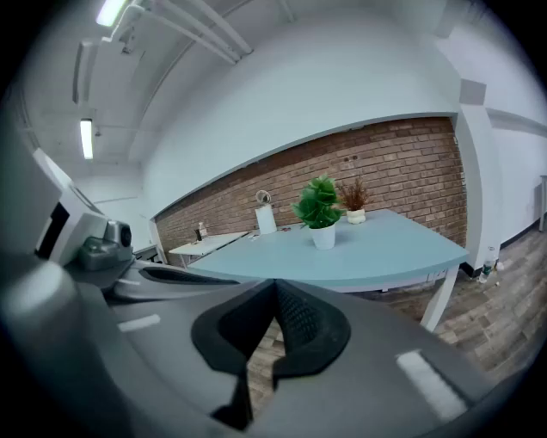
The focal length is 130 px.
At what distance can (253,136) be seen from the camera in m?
1.015

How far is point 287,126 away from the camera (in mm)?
877

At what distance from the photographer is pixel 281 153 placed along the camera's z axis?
3.509ft

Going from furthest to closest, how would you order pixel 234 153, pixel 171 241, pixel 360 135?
pixel 171 241 → pixel 234 153 → pixel 360 135

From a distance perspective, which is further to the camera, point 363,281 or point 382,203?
point 382,203

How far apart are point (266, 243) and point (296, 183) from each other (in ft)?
1.958

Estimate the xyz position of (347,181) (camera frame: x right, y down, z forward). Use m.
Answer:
(0.566, -0.284, 0.898)

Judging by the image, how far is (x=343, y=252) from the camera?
0.413m

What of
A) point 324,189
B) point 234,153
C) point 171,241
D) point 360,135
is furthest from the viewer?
point 171,241

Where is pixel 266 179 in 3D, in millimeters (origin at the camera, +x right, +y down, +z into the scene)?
(-69, -372, 1185)

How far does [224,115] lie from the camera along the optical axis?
1089mm

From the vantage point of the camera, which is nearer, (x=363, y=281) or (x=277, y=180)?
(x=363, y=281)

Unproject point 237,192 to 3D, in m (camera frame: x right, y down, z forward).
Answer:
(-0.385, -0.287, 1.354)

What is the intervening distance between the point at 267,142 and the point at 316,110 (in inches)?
18.18

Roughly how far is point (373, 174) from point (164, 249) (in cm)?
431.4

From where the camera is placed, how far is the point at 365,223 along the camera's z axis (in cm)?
62.5

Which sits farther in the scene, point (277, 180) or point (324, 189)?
point (277, 180)

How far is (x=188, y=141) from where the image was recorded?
54.49 inches

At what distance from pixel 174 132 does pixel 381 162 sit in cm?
263.7

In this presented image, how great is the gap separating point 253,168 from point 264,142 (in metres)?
0.297

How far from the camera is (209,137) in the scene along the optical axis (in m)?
1.225

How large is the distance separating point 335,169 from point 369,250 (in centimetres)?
75.7

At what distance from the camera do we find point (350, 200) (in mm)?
664
